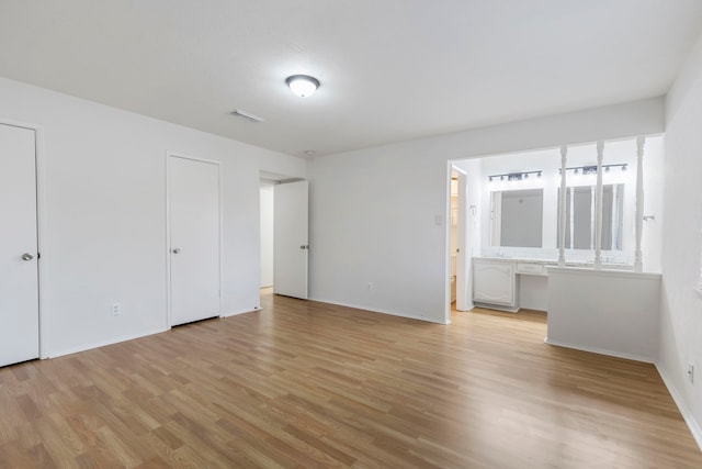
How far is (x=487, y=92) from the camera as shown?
2957mm

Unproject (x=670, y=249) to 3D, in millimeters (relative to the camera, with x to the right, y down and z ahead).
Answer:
(2628, 126, 2654)

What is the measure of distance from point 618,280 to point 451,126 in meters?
2.39

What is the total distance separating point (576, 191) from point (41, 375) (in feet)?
21.7

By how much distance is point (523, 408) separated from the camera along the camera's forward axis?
224 cm

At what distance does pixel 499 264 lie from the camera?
510cm

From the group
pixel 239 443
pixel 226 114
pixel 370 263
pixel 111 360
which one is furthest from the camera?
pixel 370 263

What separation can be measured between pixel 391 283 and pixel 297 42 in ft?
11.3

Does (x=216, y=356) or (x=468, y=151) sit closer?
(x=216, y=356)

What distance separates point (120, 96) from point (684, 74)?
475cm

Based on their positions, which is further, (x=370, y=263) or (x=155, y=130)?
(x=370, y=263)

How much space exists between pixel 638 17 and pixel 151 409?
3.91m

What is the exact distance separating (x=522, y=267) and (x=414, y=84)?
3486mm

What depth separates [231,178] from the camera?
457 centimetres

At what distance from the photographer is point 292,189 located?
5777 mm

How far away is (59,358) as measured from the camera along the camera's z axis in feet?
9.86

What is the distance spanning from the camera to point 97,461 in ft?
5.57

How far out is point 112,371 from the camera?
2.73 metres

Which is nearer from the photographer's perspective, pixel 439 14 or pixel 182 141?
pixel 439 14

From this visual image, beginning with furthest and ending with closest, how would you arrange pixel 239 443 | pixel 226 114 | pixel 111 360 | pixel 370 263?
1. pixel 370 263
2. pixel 226 114
3. pixel 111 360
4. pixel 239 443

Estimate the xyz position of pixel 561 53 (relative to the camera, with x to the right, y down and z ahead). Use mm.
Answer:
(1495, -1288, 2299)

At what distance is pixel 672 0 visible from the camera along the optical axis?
5.77ft

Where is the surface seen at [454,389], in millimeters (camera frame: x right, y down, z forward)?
(801, 1195, 2496)
